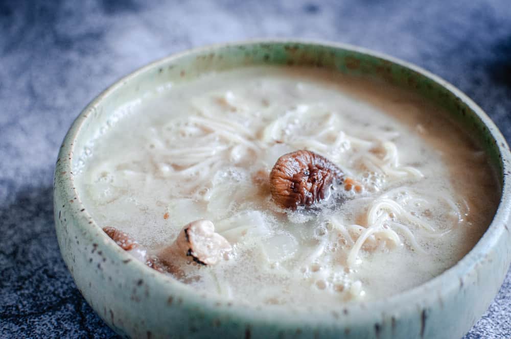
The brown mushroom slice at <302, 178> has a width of 26 mm.
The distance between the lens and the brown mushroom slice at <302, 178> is 308 mm.
